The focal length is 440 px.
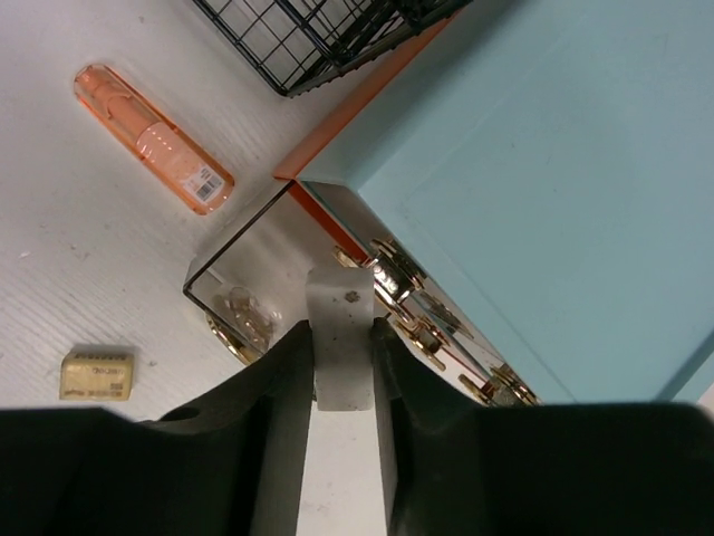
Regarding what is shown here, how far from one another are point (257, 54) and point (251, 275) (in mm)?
118

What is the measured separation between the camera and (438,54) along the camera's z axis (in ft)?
0.417

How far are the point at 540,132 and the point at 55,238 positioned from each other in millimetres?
224

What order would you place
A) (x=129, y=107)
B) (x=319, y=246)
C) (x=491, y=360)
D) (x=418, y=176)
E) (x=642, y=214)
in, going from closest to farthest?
(x=418, y=176)
(x=642, y=214)
(x=491, y=360)
(x=129, y=107)
(x=319, y=246)

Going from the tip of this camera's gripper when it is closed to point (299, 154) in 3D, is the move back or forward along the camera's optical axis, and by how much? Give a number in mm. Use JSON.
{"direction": "forward", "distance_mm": 60}

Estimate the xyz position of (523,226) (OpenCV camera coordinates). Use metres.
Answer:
(0.048, -0.013, 0.129)

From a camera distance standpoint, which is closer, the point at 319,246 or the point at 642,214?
the point at 642,214

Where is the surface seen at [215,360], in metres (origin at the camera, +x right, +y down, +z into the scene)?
(-0.083, 0.052, 0.256)

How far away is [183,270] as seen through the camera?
0.240 meters

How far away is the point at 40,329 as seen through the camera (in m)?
0.223

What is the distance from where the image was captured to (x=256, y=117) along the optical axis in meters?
0.235

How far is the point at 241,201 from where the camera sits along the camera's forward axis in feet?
0.794

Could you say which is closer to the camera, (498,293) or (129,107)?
(498,293)

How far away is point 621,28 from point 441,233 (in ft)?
0.266

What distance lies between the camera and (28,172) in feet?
0.681

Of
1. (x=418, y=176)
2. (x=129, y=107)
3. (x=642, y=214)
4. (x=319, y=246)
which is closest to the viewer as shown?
(x=418, y=176)

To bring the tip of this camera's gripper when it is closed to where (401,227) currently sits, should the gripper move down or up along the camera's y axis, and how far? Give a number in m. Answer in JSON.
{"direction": "up", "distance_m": 0.031}

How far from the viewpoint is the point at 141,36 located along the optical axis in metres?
0.211

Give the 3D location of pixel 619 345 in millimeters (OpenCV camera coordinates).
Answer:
(91, 26, 153)

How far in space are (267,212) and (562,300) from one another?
16.5 centimetres

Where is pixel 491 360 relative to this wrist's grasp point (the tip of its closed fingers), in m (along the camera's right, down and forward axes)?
(0.057, 0.016, 0.025)

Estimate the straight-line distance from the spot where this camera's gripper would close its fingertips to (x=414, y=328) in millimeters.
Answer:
102

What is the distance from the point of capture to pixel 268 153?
24.1 centimetres

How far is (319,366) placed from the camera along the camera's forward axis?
0.143m

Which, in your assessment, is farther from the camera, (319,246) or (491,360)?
(319,246)

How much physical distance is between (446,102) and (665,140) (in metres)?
0.081

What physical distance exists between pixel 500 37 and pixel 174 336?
21.6 cm
